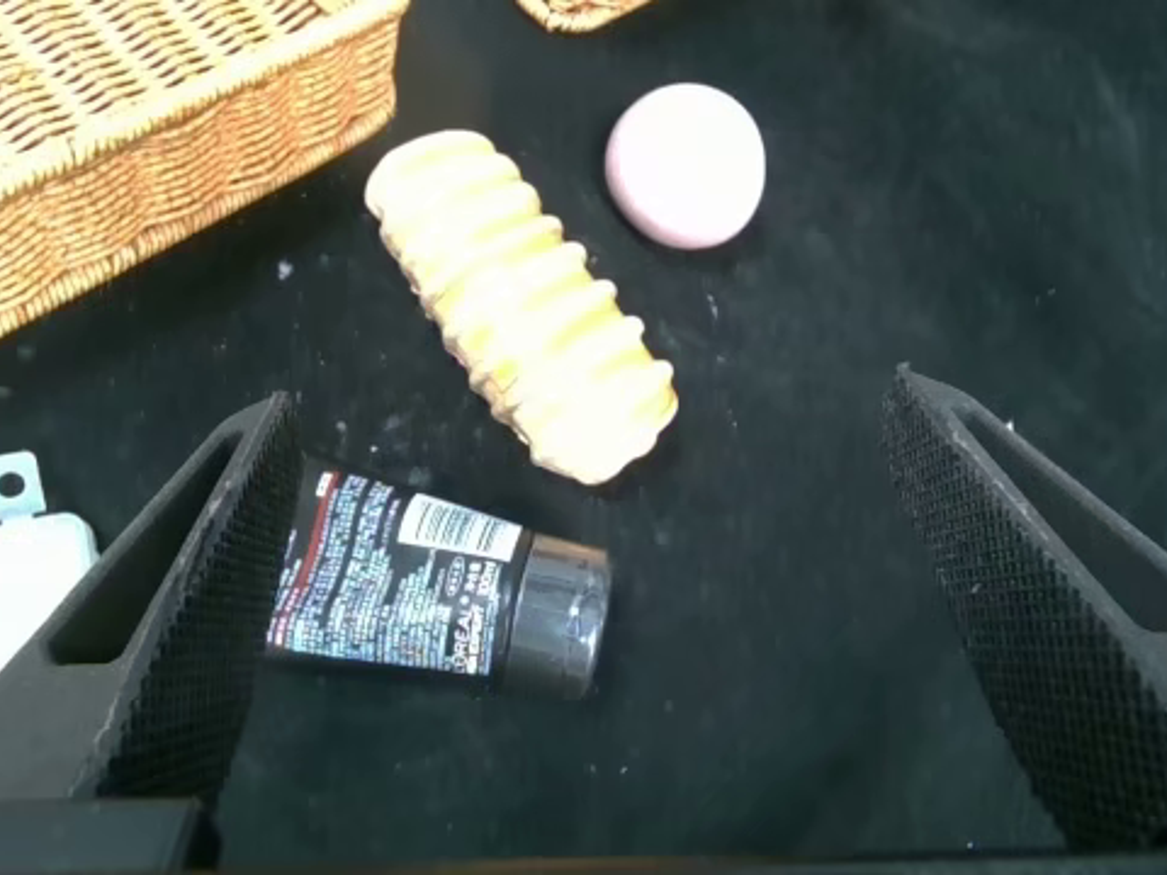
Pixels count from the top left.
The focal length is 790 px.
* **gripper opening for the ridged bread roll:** 61 mm.
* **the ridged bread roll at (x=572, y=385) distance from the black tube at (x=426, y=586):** 85 mm.
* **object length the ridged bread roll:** 143 mm.
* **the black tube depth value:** 234 mm.
